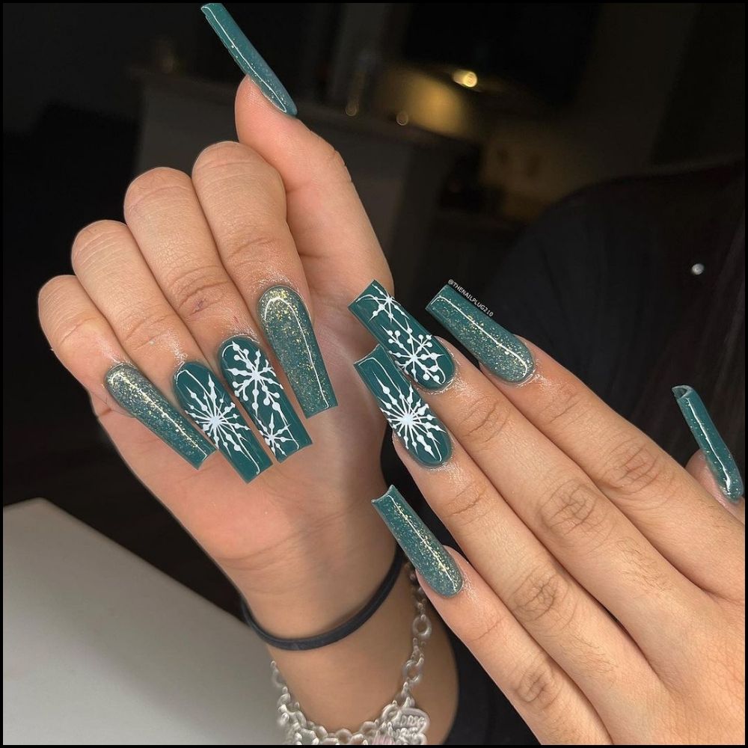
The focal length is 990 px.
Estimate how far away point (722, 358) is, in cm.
39.0
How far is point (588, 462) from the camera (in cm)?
28.0
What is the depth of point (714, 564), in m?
0.262
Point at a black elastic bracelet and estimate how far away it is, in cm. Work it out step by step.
Location: (337, 629)
Edges: (265, 642), (396, 581)
Size in pixels = √((396 - 265)² + (642 - 581)²) = 145 px
True size ≈ 5.2 cm
Depth = focal length · true size / size in pixels = 990 · 5.2 / 145 = 35.5 cm
